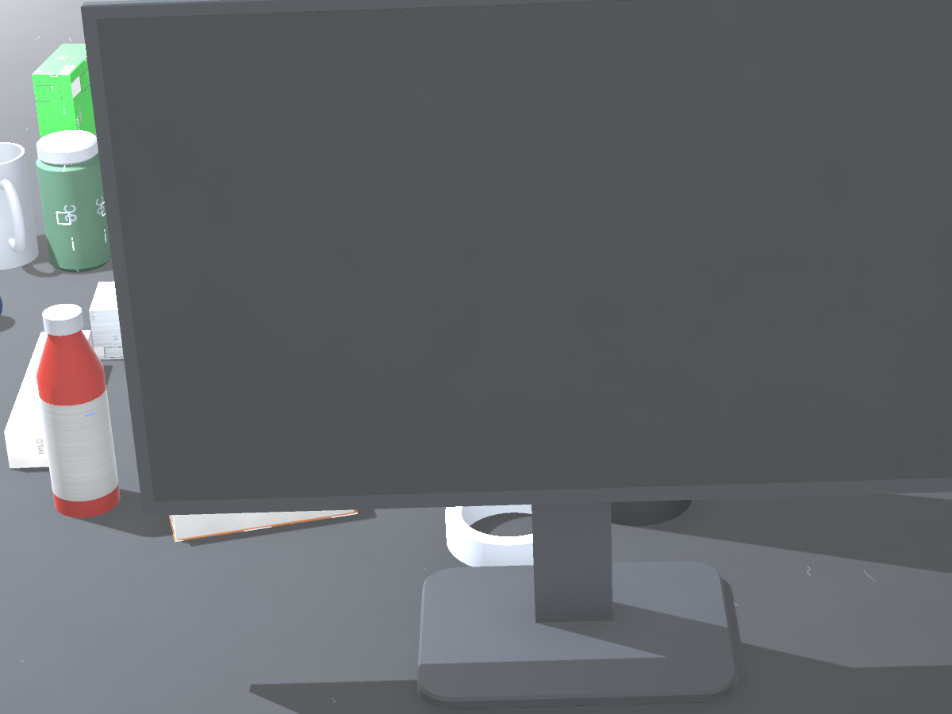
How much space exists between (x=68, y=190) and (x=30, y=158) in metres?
0.348

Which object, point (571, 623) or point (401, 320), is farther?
point (571, 623)

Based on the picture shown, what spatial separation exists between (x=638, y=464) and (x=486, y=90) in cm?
28.8

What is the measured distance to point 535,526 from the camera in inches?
61.92

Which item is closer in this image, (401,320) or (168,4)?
(168,4)

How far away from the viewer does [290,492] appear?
1551 millimetres

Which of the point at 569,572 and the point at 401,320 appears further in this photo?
the point at 569,572

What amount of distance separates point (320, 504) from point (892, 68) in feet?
1.594

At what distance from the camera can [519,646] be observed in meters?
1.582

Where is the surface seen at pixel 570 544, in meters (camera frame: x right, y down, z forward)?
(0.066, 0.131, 1.579)

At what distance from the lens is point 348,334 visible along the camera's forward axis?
58.91 inches

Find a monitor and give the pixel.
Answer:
(532, 287)

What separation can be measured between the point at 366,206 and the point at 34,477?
527 mm

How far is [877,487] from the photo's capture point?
1.545 meters

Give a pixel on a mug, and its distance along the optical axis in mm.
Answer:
(15, 209), 2169 mm

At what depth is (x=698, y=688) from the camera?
1.529 metres

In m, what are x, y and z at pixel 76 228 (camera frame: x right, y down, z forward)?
(-0.387, -0.124, 2.187)

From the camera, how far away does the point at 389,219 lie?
4.786 feet

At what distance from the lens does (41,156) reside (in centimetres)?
216.6
